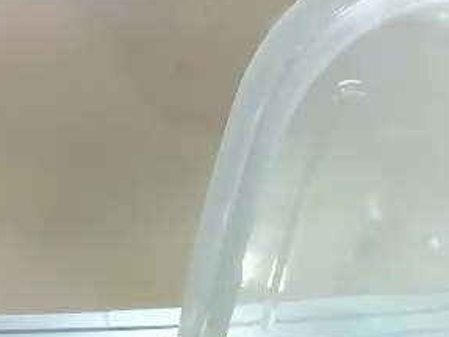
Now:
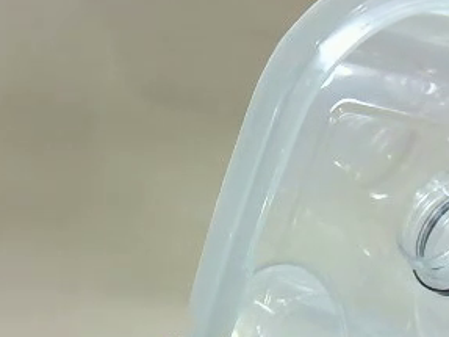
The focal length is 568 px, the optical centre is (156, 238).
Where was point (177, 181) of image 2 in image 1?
out of view
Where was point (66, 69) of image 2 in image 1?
out of view
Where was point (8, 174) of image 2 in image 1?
out of view
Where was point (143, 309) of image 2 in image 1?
out of view
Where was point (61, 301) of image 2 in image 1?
out of view
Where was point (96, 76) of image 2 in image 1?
out of view
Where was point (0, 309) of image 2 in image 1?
out of view
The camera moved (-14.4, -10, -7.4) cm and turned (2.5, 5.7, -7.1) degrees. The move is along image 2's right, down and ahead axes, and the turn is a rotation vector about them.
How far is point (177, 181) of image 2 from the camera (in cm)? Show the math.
In image 1: out of view, so can't triangulate
Estimated depth ≈ 32.7 cm
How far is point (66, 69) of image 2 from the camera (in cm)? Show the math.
In image 1: out of view, so can't triangulate
Estimated depth ≈ 29.2 cm
